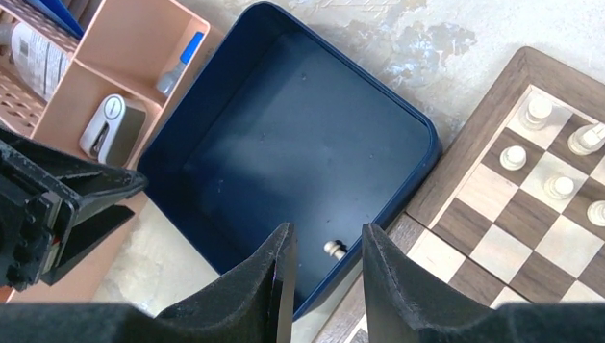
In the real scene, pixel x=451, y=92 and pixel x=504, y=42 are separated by 2.1 inches, point to point.
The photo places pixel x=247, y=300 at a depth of 3.1 inches.
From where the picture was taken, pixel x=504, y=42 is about 12.1 inches away.
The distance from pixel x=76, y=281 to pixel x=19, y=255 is 6.5 inches.
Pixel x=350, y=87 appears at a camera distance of 13.8 inches.
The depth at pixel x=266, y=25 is 14.1 inches.
